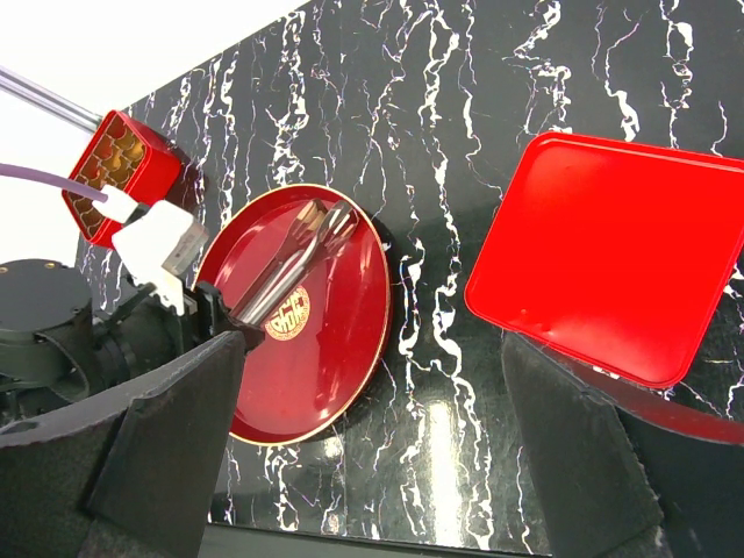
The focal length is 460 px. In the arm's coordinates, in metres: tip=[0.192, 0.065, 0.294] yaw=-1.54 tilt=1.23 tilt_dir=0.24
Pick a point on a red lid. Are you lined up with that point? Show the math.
Red lid: at (610, 250)
Where the gripper would land if lowered vertically: (544, 392)
Offset right in the picture ≈ 0.068 m
Offset up in the picture ≈ 0.113 m
Picture right, in the arm's axes = (cos(yaw), sin(yaw)) = (cos(-1.54), sin(-1.54)) = (0.031, -1.000)
Picture up, in the arm's axes = (-sin(yaw), cos(yaw)) = (1.000, 0.031)
Move = offset right × picture right + offset up × picture up = 0.068 × (0.031, -1.000) + 0.113 × (1.000, 0.031) = (0.115, -0.064) m
Goal = tip + move = (0.192, 0.065) + (0.115, -0.064) = (0.307, 0.001) m
Length of the move = √(0.115² + (-0.064)²) = 0.132 m
Lined up (within 0.02 m)? 0.132 ≥ 0.02, so no
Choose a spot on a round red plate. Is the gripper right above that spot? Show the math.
Round red plate: at (319, 353)
Where the gripper would land if lowered vertically: (544, 392)
Offset right in the picture ≈ -0.232 m
Offset up in the picture ≈ 0.051 m
Picture right, in the arm's axes = (cos(yaw), sin(yaw)) = (cos(-1.54), sin(-1.54)) = (0.031, -1.000)
Picture up, in the arm's axes = (-sin(yaw), cos(yaw)) = (1.000, 0.031)
Move = offset right × picture right + offset up × picture up = -0.232 × (0.031, -1.000) + 0.051 × (1.000, 0.031) = (0.044, 0.234) m
Goal = tip + move = (0.192, 0.065) + (0.044, 0.234) = (0.236, 0.299) m
Length of the move = √(0.044² + 0.234²) = 0.238 m
Lined up (within 0.02 m)? 0.238 ≥ 0.02, so no
